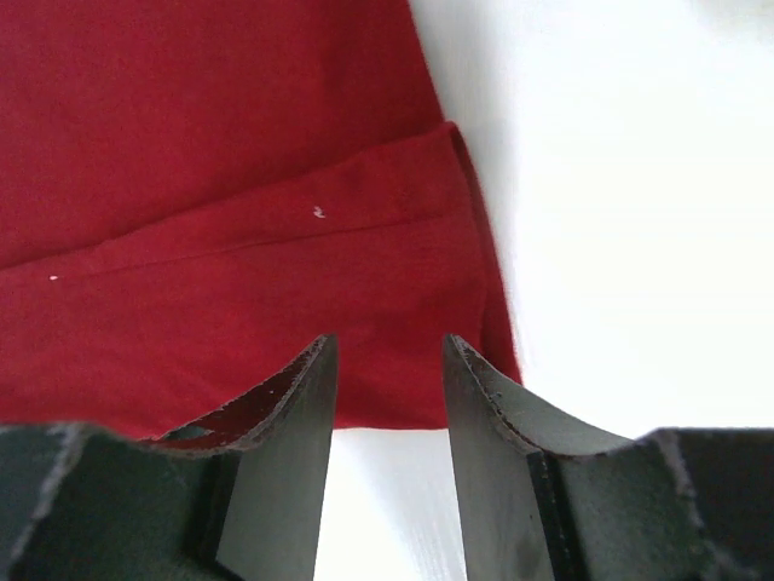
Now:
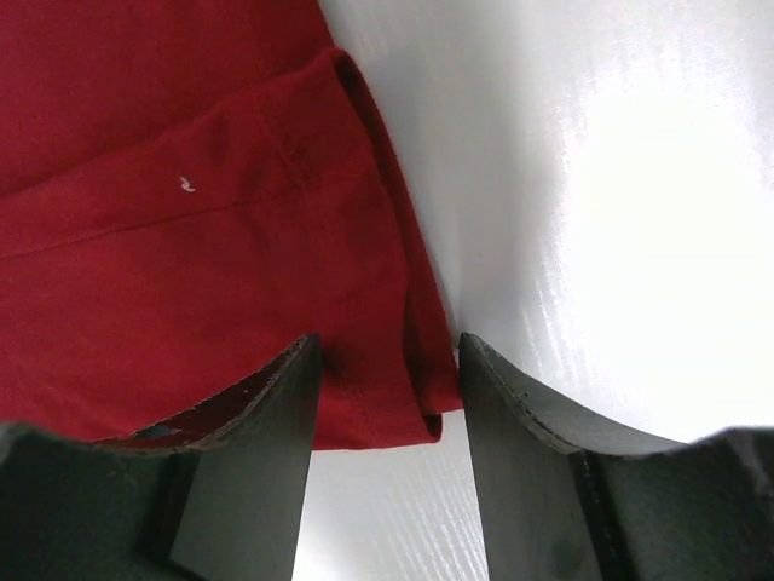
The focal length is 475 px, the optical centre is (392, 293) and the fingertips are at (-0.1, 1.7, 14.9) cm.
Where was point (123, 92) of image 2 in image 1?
[279, 143]
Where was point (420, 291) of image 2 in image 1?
[493, 304]
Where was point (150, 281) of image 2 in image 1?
[278, 285]
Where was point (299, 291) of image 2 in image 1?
[396, 300]
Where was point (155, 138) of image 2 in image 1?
[301, 177]
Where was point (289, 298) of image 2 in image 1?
[388, 306]
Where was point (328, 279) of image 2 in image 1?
[421, 292]
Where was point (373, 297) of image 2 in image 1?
[455, 307]
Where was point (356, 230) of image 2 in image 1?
[448, 255]
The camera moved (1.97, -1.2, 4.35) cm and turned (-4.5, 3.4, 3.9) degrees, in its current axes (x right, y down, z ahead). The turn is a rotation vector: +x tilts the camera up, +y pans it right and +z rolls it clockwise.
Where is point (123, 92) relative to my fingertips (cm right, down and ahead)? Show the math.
In image 1: (279, 143)
Lens distortion: small
Corrected for the turn = (279, 143) rotated by (4.5, -3.4, -3.9) degrees = (233, 107)
Disparity in x = 233 − 123 = 110 px
Pixels from centre = 233 − 392 = -159 px
Depth = (focal length × move right − pixels from centre × move ahead) / disparity = (475 × 1.97 − (-159) × 4.35) / 110 = (935.75 − (-691.65)) / 110 = 1627.4 / 110 = 14.8 cm
Right of the camera ≈ -8.5 cm
Down from the camera ≈ -6.4 cm
Offset = (right, down, depth) − fingertips = (-8.5, -6.4, 14.8) − (-0.1, 1.7, 14.9) = (-8.4, -8.1, -0.1) cm
Between the fingers? no
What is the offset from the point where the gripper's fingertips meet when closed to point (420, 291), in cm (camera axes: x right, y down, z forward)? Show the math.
In image 1: (493, 304)
Lens distortion: small
Corrected for the turn = (493, 304) rotated by (4.5, -3.4, -3.9) degrees = (463, 261)
Disparity in x = 463 − 420 = 43 px
Pixels from centre = 463 − 392 = 71 px
Depth = (focal length × move right − pixels from centre × move ahead) / disparity = (475 × 1.97 − 71 × 4.35) / 43 = (935.75 − 308.85) / 43 = 626.9 / 43 = 14.6 cm
Right of the camera = (x − centre x) × depth / focal length = (420 − 392) × 14.6 / 475 = 0.9 cm
Down from the camera = (y − centre y) × depth / focal length = (291 − 293) × 14.6 / 475 = -0.1 cm
Offset = (right, down, depth) − fingertips = (0.9, -0.1, 14.6) − (-0.1, 1.7, 14.9) = (1.0, -1.8, -0.3) cm
Between the fingers? maybe
